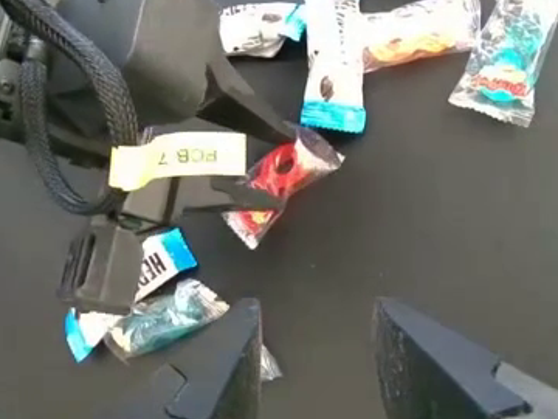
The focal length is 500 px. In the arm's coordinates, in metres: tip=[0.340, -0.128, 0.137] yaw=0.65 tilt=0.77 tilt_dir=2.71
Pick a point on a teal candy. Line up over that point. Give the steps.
Teal candy: at (158, 323)
Where the gripper would land: (425, 354)
Gap right in the picture ~ -0.141 m
Gap up in the picture ~ 0.019 m
Picture right, in the arm's axes = (cos(yaw), sin(yaw)) = (cos(0.65), sin(0.65)) = (0.796, 0.605)
Picture up, in the arm's axes = (-sin(yaw), cos(yaw)) = (-0.605, 0.796)
Move = gap right * picture right + gap up * picture up = -0.141 * (0.796, 0.605) + 0.019 * (-0.605, 0.796) = (-0.124, -0.070) m
Target = tip + move = (0.340, -0.128) + (-0.124, -0.070) = (0.216, -0.198) m
Distance to move = sqrt((-0.124)**2 + (-0.070)**2) = 0.142 m
Lined up before moving (within 0.02 m)? 0.142 >= 0.02, so no
